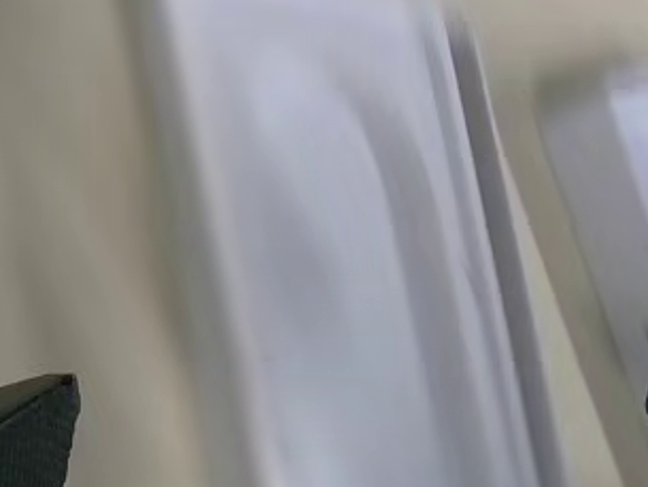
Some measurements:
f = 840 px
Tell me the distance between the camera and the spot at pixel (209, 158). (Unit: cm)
18.7

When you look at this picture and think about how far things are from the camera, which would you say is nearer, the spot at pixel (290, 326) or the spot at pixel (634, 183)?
spot at pixel (290, 326)

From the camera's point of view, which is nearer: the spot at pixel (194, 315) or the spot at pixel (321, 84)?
spot at pixel (194, 315)

